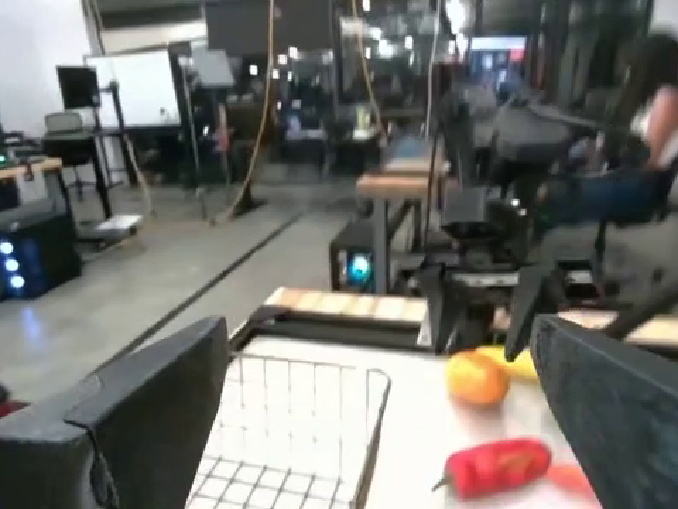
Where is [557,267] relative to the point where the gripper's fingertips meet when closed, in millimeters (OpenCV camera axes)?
(167, -9, 260)

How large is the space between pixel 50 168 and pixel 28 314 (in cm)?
114.1

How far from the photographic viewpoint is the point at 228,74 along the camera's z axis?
443.0cm

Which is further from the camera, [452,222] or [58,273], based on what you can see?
[58,273]

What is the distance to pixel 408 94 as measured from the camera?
14.231 feet

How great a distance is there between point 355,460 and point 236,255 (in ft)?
10.801

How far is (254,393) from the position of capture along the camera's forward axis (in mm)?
631

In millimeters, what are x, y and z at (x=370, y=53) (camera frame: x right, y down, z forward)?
(296, -1875, 4269)

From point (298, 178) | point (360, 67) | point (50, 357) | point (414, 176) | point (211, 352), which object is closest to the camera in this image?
point (211, 352)

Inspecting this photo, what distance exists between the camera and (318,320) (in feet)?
2.626

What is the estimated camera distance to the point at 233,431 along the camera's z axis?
1.837ft

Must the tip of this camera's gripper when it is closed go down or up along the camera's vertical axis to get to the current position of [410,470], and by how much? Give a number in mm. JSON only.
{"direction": "down", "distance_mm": 212}

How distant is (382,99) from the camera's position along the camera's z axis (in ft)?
14.357

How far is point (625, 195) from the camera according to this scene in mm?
2055

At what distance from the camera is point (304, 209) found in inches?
193.96

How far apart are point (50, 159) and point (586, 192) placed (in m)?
3.544

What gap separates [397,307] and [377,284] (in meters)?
1.428

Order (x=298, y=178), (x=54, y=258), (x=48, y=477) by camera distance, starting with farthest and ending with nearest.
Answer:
(x=298, y=178), (x=54, y=258), (x=48, y=477)

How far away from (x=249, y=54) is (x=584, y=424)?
15.628ft

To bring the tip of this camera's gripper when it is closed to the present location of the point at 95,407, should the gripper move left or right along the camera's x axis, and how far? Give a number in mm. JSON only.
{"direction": "left", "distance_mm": 44}

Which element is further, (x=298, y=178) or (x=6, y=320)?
(x=298, y=178)

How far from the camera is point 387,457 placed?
507 millimetres

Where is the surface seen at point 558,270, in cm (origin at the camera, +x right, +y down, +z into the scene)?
(17.8, 1.3, 36.9)

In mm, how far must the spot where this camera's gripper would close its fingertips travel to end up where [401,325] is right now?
669

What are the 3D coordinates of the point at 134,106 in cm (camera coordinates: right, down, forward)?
(-208.5, -150.8, 466.0)

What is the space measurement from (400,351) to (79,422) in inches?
26.45

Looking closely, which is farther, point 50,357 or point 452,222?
point 50,357
